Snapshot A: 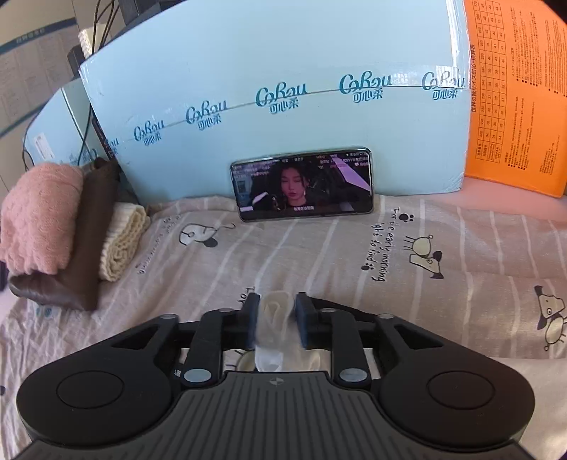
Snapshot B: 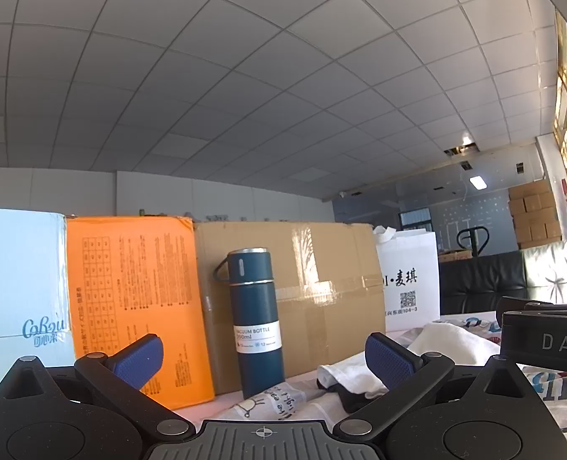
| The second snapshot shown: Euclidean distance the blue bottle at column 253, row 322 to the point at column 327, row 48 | 2385mm |
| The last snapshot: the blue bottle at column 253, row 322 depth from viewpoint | 404mm |
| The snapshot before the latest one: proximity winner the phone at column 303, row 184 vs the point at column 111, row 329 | the point at column 111, row 329 |
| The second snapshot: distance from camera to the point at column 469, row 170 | 4753mm |
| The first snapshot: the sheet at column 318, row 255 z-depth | 242mm |
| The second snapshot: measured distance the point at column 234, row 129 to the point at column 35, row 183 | 2561mm |
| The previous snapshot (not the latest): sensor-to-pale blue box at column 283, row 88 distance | 235mm |
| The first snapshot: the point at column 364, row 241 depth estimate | 245mm |
